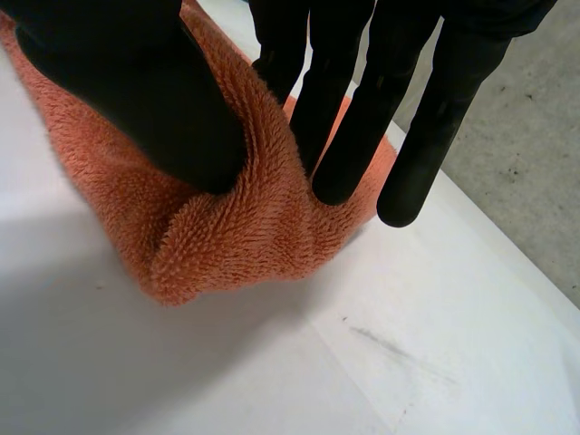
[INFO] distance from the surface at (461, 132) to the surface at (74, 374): 65 cm
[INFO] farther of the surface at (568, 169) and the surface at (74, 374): the surface at (568, 169)
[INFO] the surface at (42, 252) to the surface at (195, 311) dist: 6 cm
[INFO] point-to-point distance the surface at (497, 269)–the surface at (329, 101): 37 cm
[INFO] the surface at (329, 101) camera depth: 13 cm
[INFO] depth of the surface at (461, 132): 61 cm
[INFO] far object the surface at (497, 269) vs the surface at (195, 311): the surface at (497, 269)
